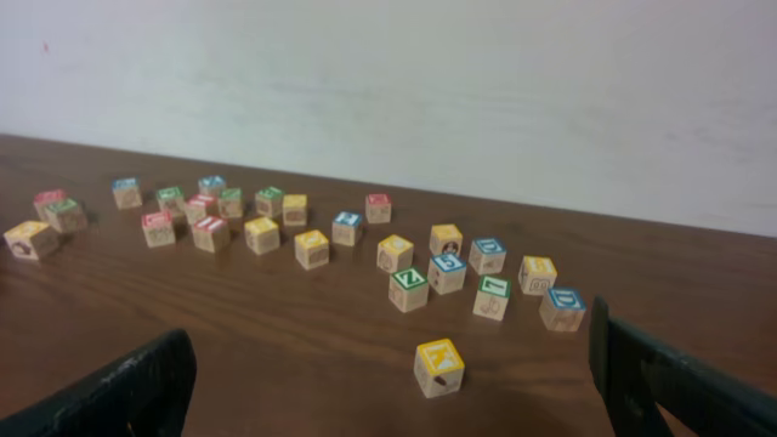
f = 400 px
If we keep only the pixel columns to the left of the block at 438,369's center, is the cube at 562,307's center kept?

no

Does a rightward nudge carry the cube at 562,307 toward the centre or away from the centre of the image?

away from the centre

